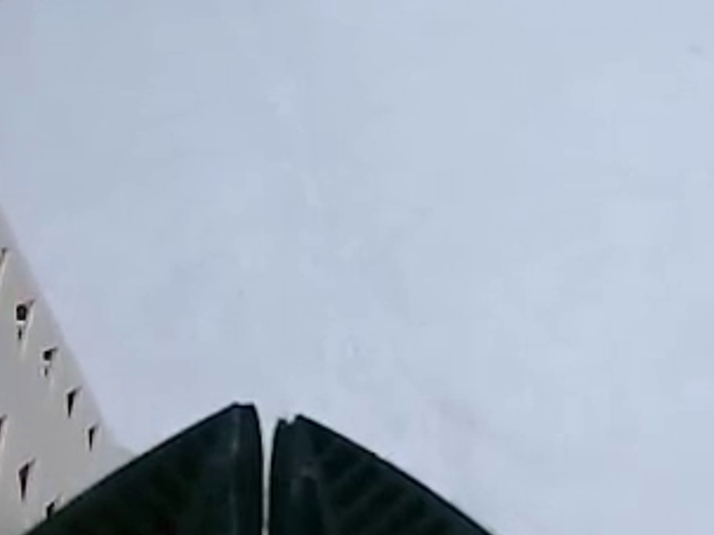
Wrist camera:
further back: point <637, 401> or point <653, 69> = point <653, 69>
point <121, 392> range from camera = 31 centimetres
depth reading for point <465, 439> = 28 centimetres
depth at point <250, 357> = 31 centimetres
